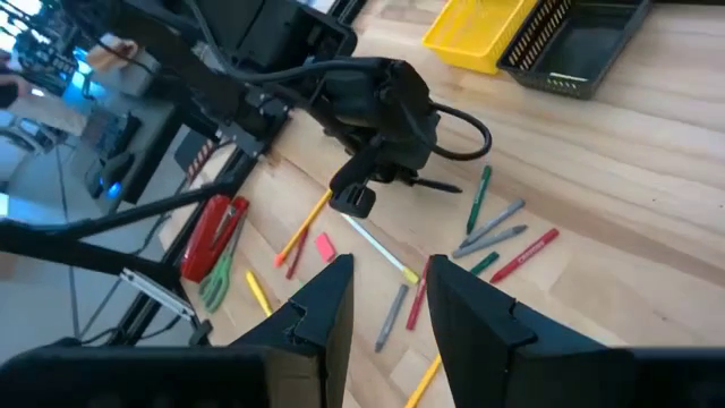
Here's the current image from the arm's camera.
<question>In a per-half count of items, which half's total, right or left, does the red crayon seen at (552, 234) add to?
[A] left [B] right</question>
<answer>B</answer>
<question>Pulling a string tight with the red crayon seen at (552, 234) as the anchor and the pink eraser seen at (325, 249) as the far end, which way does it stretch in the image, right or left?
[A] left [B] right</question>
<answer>A</answer>
